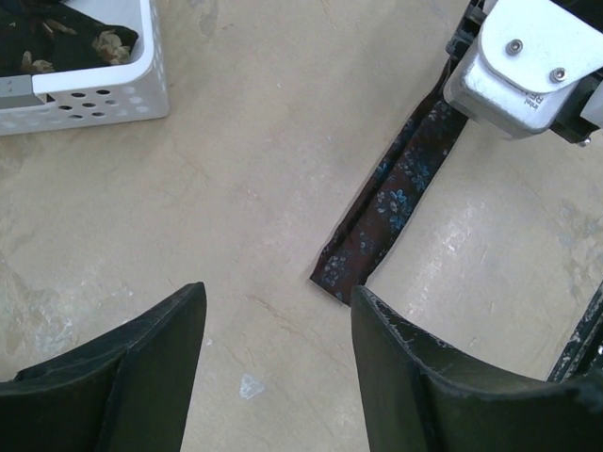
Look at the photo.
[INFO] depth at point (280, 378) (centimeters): 28.5
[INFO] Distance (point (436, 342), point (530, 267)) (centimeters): 26.6
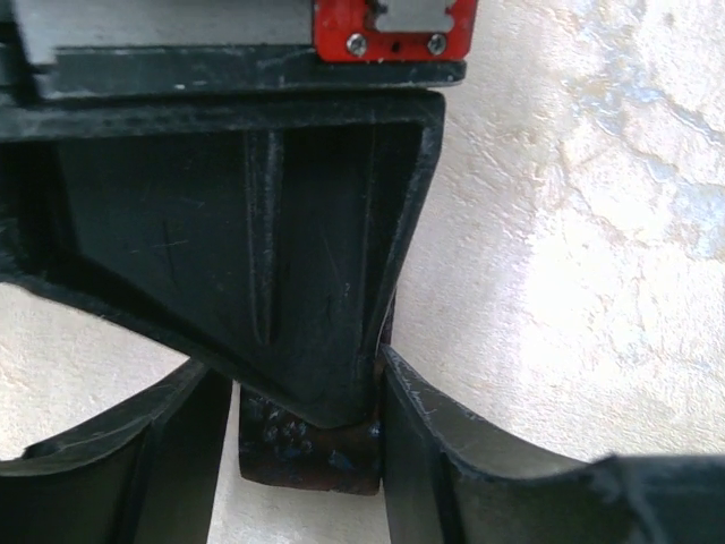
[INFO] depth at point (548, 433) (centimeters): 15.5
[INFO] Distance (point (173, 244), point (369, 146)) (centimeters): 3.5
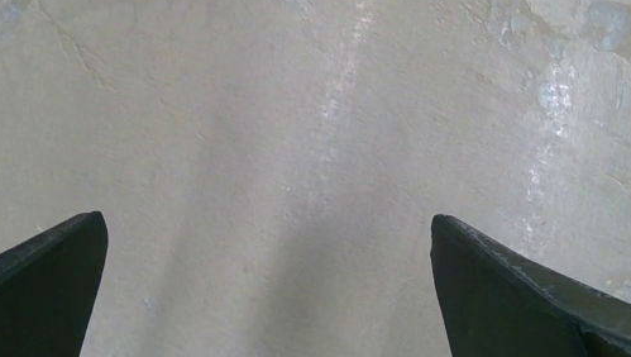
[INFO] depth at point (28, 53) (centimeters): 24.7
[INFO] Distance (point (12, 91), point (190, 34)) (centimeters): 8.7
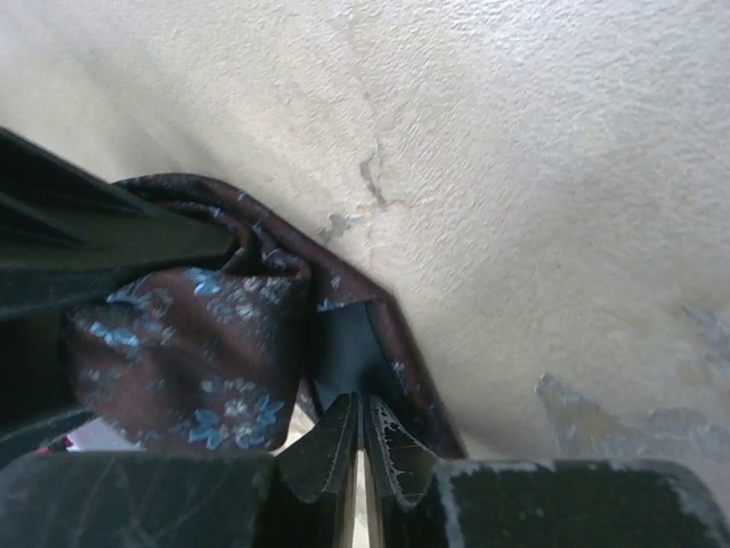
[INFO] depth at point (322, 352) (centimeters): 15.6
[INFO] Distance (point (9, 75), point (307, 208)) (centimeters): 22.3
